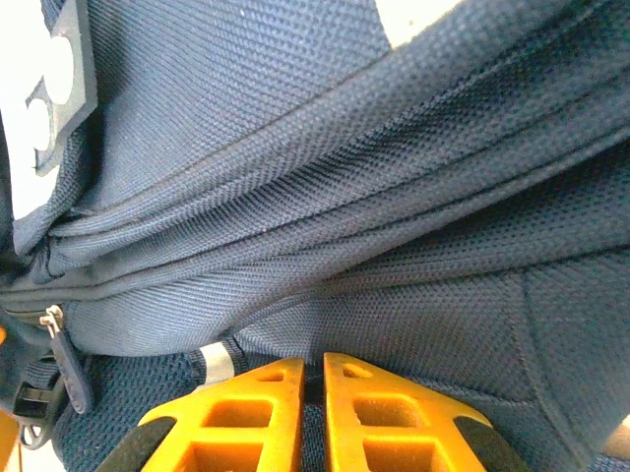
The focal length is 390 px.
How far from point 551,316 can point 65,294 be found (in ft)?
0.459

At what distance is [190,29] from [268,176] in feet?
0.094

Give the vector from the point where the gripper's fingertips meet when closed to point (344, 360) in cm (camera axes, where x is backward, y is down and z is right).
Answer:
(0.8, -0.6, 0.6)

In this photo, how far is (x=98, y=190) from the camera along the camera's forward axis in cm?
9.3

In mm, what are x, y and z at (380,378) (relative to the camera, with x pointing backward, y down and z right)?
(-78, 29, 14)

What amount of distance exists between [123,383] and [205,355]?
0.034m

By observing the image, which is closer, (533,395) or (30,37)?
(533,395)

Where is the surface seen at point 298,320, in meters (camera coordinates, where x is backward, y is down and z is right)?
(-0.088, 0.020, -0.003)

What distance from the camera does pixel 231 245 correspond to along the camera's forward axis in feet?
0.252

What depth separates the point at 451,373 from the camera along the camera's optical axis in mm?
69

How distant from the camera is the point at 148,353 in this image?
10.9 centimetres

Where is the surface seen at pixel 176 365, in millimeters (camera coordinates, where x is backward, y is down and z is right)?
(-117, 40, -41)

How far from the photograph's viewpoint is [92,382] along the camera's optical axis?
0.421ft

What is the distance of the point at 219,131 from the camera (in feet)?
0.208

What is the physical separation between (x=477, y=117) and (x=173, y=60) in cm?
5.3

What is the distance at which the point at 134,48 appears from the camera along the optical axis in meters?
0.074

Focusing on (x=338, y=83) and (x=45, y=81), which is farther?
(x=45, y=81)

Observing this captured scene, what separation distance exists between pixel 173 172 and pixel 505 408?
0.071 meters

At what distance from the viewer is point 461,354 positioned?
6.6 centimetres

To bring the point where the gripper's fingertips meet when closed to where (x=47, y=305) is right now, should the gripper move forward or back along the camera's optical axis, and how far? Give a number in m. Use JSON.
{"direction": "forward", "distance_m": 0.048}

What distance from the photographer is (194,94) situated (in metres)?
0.066

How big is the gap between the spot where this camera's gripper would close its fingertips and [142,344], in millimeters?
49

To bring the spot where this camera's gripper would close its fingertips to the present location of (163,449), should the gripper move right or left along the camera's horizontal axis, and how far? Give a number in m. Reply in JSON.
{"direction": "left", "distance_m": 0.022}

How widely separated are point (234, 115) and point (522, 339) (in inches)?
2.22

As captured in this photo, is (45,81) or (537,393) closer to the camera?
(537,393)
